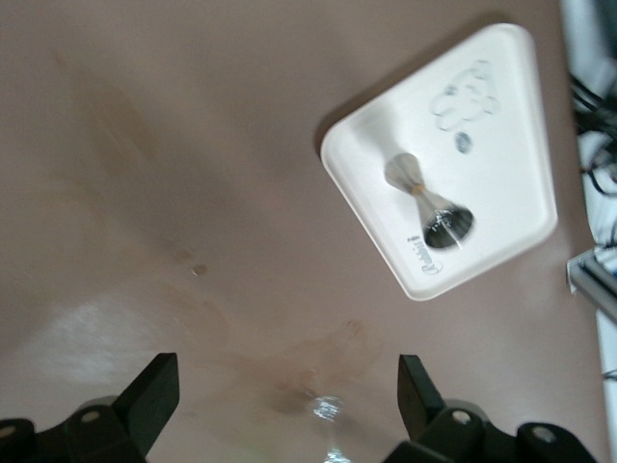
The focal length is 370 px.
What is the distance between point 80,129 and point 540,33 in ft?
1.436

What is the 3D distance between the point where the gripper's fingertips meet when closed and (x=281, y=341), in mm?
408

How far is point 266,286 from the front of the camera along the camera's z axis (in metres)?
0.487

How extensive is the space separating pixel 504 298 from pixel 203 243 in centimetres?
47.2

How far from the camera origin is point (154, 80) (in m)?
0.320

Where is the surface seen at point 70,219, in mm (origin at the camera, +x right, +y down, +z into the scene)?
(-249, -17, 383)

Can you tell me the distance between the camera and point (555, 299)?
0.621 metres

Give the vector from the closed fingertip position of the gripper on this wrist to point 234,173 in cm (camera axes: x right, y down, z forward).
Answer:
(-6.9, -12.7, 22.1)

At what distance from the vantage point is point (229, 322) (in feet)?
1.688

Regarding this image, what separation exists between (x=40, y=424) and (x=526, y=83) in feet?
2.643

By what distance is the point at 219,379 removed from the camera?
0.586 meters

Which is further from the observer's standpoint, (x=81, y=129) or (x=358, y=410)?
(x=358, y=410)

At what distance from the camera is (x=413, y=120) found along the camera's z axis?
38.2 centimetres

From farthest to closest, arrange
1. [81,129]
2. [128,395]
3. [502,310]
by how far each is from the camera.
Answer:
[502,310], [81,129], [128,395]

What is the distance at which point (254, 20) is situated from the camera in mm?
307

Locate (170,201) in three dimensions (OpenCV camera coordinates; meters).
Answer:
(-0.148, -0.036, 0.391)

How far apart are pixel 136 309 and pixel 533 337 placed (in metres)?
0.670

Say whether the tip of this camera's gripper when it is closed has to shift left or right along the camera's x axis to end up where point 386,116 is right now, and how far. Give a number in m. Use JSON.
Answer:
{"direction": "right", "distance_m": 0.085}

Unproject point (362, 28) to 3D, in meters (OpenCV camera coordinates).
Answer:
(0.044, -0.181, 0.324)

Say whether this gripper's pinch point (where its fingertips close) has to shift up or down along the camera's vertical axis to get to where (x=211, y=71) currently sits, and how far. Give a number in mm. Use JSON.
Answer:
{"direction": "up", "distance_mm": 205}

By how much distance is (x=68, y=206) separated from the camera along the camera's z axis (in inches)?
14.75

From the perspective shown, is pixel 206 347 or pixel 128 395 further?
pixel 206 347

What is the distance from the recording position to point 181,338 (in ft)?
1.692

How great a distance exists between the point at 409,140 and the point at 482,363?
0.510 metres

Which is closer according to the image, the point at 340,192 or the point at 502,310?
the point at 340,192

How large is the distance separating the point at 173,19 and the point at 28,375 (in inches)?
19.81

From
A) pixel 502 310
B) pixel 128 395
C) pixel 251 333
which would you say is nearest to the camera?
pixel 128 395
